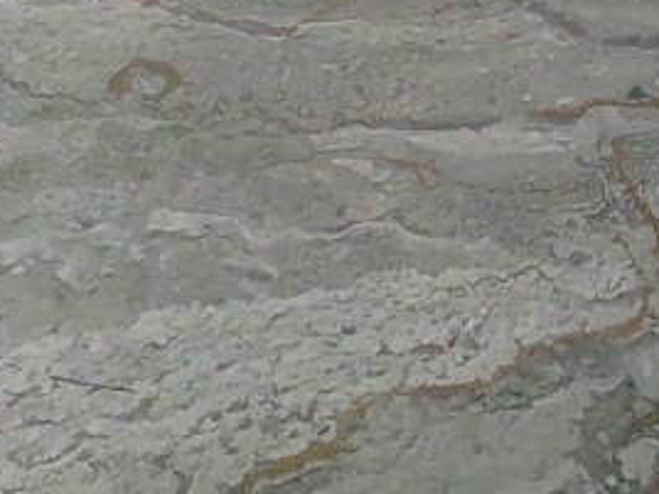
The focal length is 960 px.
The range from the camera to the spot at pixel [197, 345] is 16.9 cm.
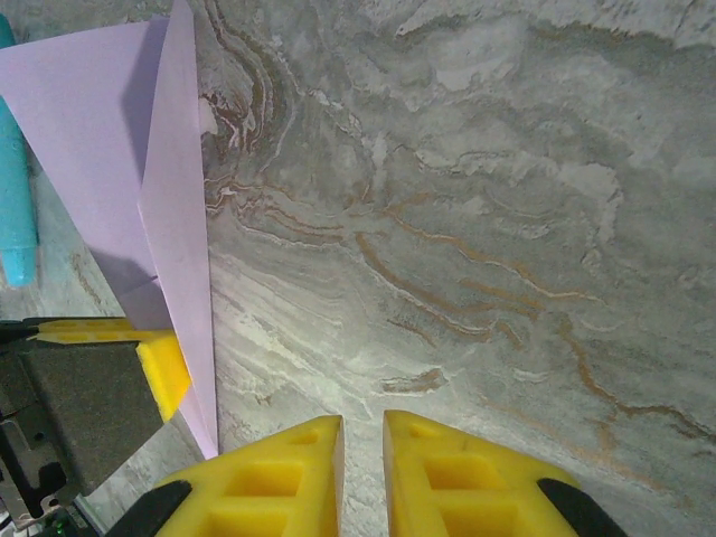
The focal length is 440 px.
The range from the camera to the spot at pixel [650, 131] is 8.7 cm.
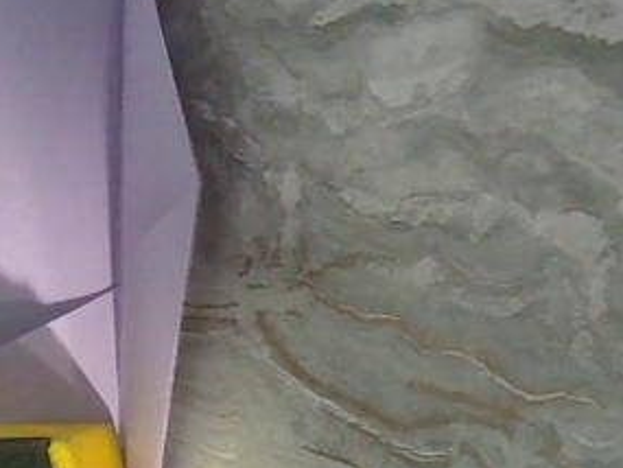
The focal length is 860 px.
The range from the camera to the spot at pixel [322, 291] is 16.9 cm.
